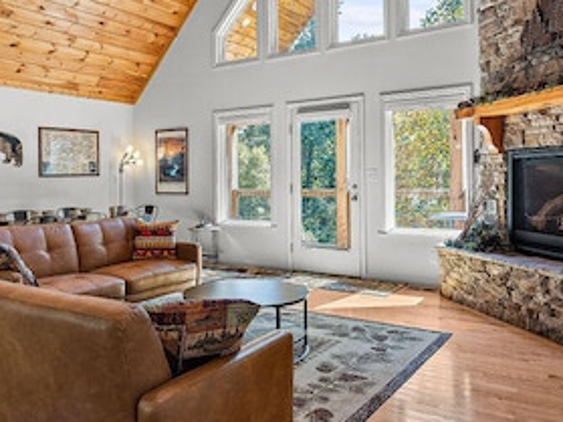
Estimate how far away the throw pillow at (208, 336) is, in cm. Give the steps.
Edges: (145, 310), (259, 310)
Real size ≈ 38.1 cm
Size in the image = 259 - 145 = 114 px
Focal length ≈ 540 px
Depth = focal length * real size / size in the image = 540 * 38.1 / 114 = 180.5 cm
